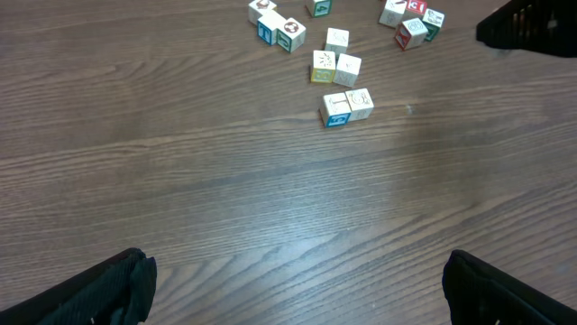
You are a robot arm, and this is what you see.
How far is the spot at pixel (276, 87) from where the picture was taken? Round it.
~41 cm.
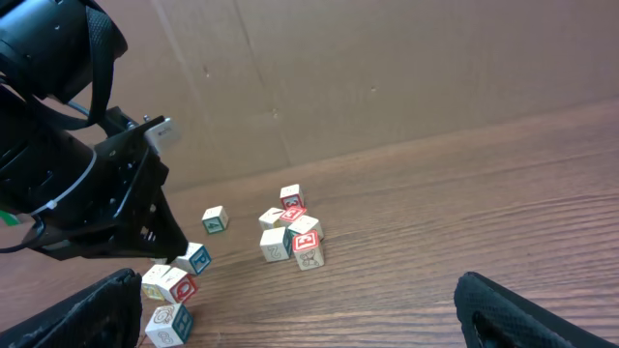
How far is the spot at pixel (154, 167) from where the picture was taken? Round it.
~24 cm.
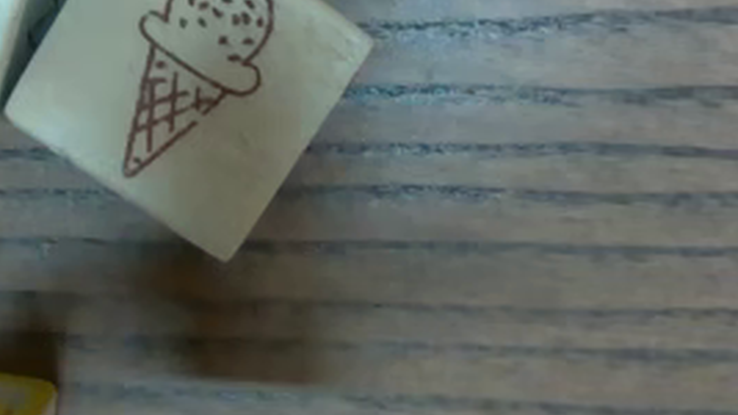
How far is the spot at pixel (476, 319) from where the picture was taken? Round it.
~13 cm.
